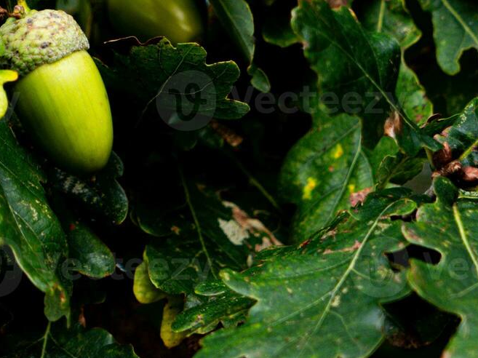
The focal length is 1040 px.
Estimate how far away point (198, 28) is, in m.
0.207
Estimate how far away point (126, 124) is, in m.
0.197
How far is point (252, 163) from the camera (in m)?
0.216
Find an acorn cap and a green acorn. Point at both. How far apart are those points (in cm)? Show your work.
Acorn cap: pixel (41, 40), depth ~ 17.4 cm
Green acorn: pixel (58, 89), depth ~ 17.4 cm
Difference across the image ~ 0.9 cm
Depth difference = 17.4 - 17.4 = 0.0 cm
Distance = sqrt(difference across the image**2 + depth difference**2) = sqrt(0.9**2 + 0.0**2) = 0.9 cm
